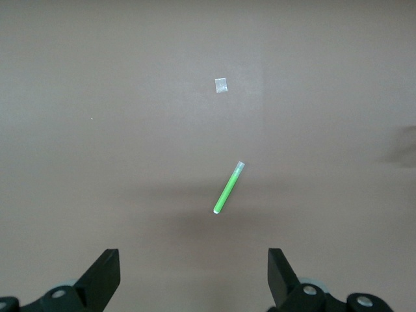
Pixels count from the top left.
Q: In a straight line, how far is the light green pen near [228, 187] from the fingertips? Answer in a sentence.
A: The light green pen near [228, 187] sits 404mm from the gripper's fingertips.
